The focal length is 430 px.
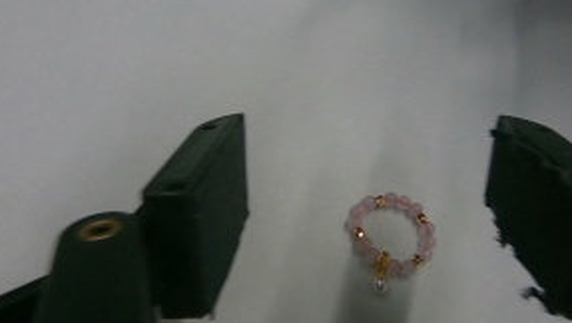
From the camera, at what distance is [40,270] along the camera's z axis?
0.133m

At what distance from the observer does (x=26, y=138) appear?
15.4 centimetres

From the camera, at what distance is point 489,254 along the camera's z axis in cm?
13.7

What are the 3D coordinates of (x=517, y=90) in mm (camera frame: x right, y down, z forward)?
(97, -30, 171)

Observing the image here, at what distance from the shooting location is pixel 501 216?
0.091 meters

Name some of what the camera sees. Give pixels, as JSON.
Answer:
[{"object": "pink bead ring", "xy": [391, 238]}]

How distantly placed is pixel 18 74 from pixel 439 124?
0.519 feet

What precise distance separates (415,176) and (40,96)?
0.449ft

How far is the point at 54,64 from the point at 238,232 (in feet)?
0.386

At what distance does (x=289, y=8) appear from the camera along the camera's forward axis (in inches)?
7.49

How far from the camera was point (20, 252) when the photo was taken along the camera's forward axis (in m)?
0.135

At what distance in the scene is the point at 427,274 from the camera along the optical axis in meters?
0.134

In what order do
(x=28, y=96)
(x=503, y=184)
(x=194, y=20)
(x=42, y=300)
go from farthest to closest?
(x=194, y=20), (x=28, y=96), (x=503, y=184), (x=42, y=300)

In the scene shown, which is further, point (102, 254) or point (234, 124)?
point (234, 124)

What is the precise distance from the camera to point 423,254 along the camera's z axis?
0.137m

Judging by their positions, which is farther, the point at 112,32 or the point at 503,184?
the point at 112,32

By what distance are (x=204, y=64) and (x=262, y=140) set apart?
42 millimetres

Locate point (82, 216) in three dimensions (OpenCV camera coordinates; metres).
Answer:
(-0.062, 0.017, 0.141)
